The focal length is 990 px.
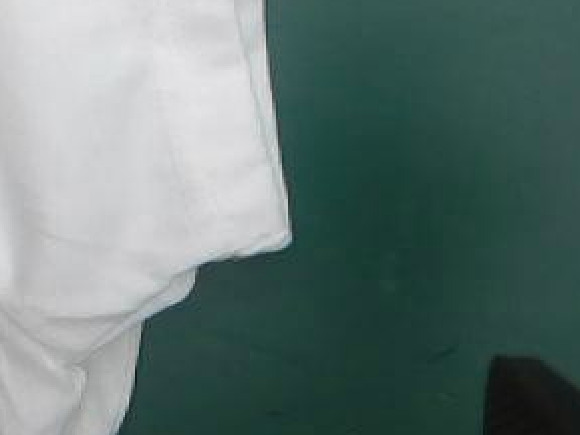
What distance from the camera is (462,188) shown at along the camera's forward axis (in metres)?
0.241

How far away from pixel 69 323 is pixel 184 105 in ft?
0.204

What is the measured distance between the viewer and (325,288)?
247 millimetres

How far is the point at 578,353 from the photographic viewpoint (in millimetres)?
246

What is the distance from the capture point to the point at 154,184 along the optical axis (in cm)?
24.0

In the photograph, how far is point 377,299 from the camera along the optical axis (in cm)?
24.7

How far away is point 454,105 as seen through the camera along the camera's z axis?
0.782ft

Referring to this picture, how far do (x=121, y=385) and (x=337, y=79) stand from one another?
0.094m

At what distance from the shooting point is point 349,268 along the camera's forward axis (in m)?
0.246

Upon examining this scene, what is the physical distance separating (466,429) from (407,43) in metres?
0.095

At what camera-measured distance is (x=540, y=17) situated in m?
0.234

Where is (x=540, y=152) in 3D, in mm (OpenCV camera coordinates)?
(59, -16, 239)

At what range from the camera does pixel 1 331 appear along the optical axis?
249mm

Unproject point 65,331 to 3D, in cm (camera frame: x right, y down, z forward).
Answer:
(-5.6, 2.9, 24.7)

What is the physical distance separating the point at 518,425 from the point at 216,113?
0.463ft

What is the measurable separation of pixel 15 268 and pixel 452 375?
11.1 centimetres

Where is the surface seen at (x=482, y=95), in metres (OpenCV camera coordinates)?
(0.045, -0.029, 0.238)

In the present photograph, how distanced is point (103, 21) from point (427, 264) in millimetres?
97
